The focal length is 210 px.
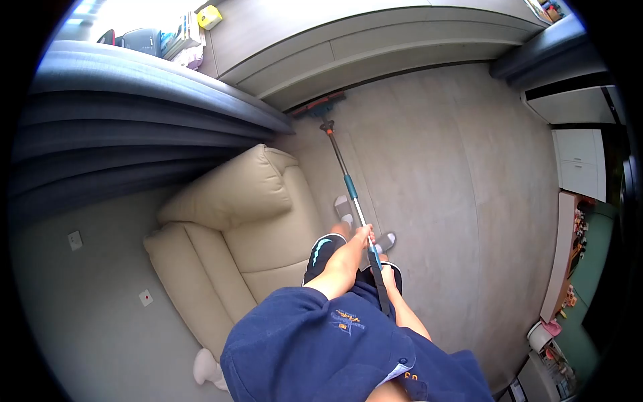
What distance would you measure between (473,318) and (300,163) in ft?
7.800

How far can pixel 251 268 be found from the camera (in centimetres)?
129.1

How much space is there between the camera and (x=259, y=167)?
896 mm

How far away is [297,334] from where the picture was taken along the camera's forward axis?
0.192 metres

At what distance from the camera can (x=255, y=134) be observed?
1040mm

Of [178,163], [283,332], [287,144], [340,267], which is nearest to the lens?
[283,332]

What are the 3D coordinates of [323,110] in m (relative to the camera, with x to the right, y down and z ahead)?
(0.010, -0.620, 1.205)

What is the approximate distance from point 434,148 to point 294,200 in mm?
1036

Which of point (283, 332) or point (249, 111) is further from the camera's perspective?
point (249, 111)

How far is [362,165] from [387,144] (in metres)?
0.233

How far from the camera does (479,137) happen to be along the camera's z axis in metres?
1.195

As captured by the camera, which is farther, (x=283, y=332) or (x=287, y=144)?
(x=287, y=144)

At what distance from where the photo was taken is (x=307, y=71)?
2.711 feet

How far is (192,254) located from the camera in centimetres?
113.0

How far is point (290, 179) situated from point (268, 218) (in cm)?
24.0

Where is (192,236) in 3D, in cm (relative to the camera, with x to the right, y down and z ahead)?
(-84.0, 18.1, 113.5)

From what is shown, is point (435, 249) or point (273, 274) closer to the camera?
point (273, 274)

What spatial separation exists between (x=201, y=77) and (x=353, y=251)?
0.739m

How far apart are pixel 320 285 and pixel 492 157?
1.719 m

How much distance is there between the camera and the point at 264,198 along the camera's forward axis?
0.988 meters

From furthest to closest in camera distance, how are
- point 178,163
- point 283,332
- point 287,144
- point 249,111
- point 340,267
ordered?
point 287,144 > point 178,163 > point 249,111 > point 340,267 > point 283,332

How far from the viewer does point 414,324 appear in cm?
43.5

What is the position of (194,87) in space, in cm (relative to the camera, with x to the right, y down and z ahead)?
(-38.6, -36.5, 45.6)
